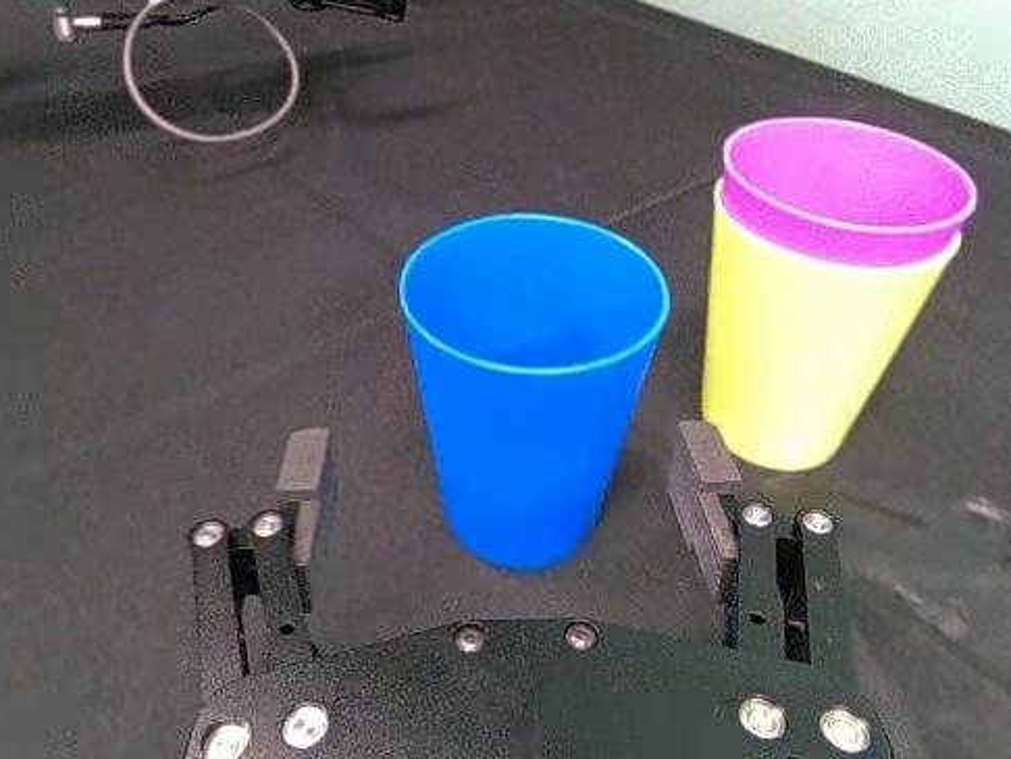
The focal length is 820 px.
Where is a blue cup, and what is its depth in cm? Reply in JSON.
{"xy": [531, 387], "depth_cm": 17.0}
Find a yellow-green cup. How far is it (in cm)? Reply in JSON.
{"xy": [808, 342], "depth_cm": 21.3}
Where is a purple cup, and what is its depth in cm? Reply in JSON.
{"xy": [847, 186], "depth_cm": 24.4}
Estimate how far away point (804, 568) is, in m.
0.15
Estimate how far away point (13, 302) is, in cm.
32.3
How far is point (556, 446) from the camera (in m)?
0.18
